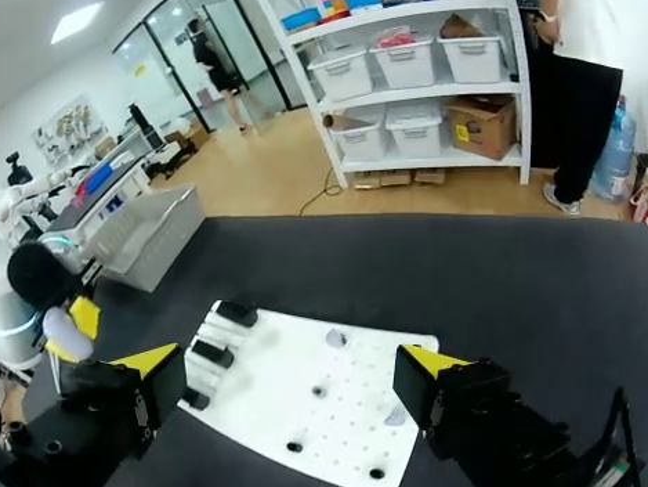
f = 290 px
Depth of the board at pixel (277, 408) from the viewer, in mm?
256
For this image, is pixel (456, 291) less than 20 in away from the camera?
Yep
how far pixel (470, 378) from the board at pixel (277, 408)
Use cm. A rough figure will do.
24
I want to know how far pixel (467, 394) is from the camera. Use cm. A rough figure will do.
6
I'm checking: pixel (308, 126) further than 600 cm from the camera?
Nope
